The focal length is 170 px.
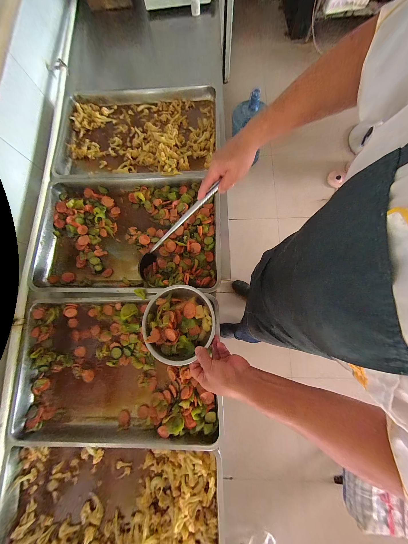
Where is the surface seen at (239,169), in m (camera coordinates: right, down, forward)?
(0.071, -0.206, 0.350)

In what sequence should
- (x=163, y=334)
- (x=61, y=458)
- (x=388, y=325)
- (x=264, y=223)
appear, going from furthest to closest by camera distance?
1. (x=264, y=223)
2. (x=61, y=458)
3. (x=163, y=334)
4. (x=388, y=325)

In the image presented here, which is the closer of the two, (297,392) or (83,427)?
(297,392)

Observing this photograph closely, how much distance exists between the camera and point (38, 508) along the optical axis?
47.9cm

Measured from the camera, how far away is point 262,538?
3.562 feet

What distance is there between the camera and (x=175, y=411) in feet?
1.570

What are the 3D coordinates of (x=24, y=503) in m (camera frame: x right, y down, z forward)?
(-0.495, 0.637, 0.480)

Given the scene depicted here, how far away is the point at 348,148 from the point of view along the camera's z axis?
141.9 centimetres

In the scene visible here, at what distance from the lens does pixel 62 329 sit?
56.8 centimetres

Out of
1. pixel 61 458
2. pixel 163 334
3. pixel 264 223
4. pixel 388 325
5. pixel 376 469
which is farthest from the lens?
pixel 264 223

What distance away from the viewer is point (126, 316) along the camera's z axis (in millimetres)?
532

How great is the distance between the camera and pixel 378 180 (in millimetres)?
192

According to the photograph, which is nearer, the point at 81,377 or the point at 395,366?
the point at 395,366

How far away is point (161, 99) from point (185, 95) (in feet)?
0.338

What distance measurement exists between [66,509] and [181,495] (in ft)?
1.086

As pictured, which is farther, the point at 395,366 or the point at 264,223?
the point at 264,223

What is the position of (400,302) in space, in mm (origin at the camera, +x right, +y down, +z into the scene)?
(175, 27, 155)

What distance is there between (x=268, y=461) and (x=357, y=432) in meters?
1.650

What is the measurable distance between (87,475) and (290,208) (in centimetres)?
184.1

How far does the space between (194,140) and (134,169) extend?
0.832 feet

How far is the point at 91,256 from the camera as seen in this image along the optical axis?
0.590 m

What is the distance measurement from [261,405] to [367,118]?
1.558 ft

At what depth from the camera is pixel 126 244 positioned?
60.4 cm
